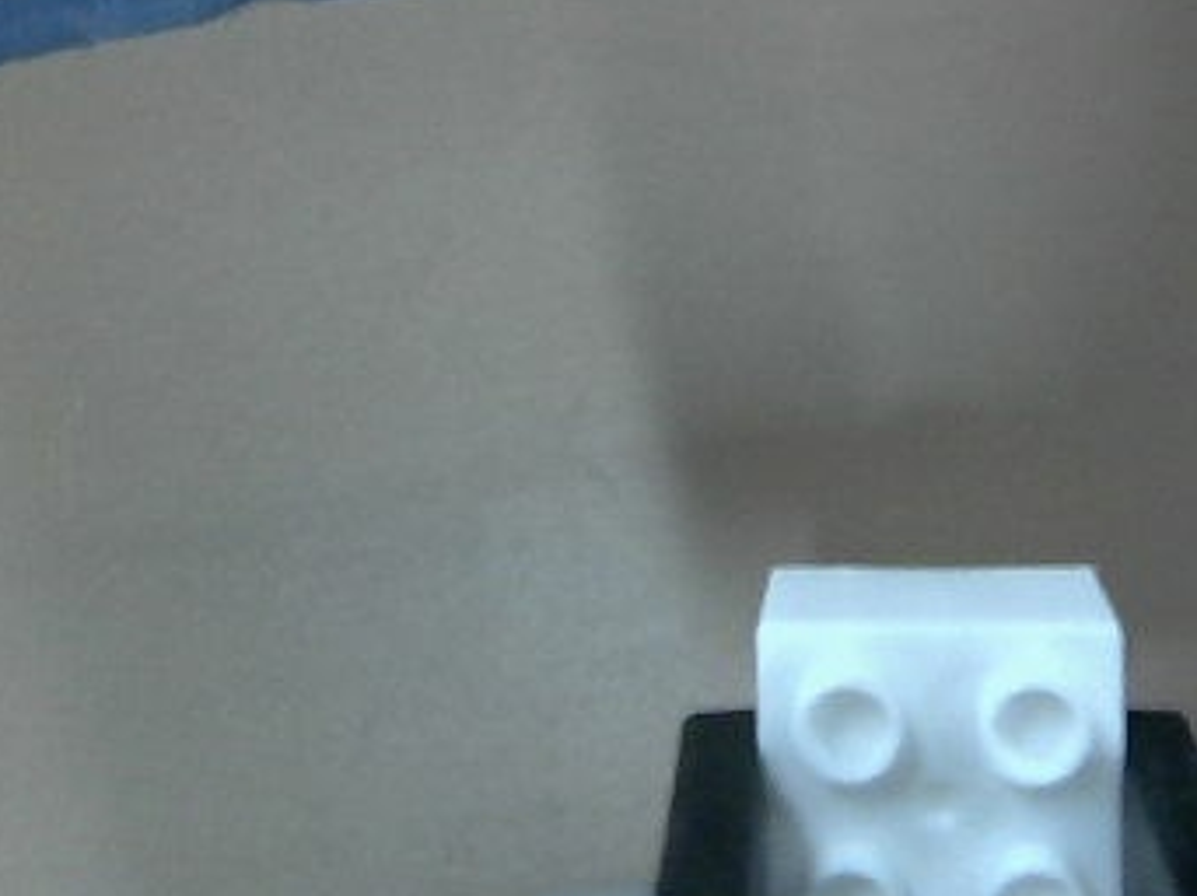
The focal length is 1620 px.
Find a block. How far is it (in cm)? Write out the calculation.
Location: (943, 705)
Opposite edges: (764, 775), (1121, 775)
Apparent size = 1121 − 764 = 357 px
Actual size ≈ 3.2 cm
Distance = focal length × actual size / apparent size = 1620 × 3.2 / 357 = 14.5 cm
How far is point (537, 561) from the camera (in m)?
0.214
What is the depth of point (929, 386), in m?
0.211
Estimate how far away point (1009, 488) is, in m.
0.209
